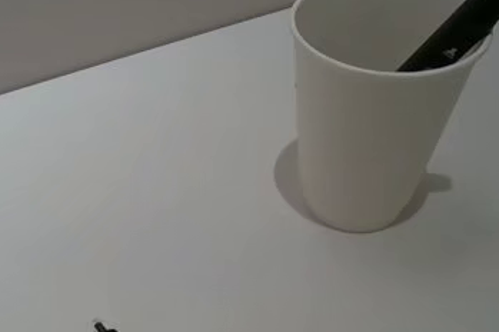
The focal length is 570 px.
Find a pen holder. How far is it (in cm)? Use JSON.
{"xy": [376, 112], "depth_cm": 24.9}
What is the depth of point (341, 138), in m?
0.272
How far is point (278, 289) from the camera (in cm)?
30.0
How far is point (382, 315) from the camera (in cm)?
29.1
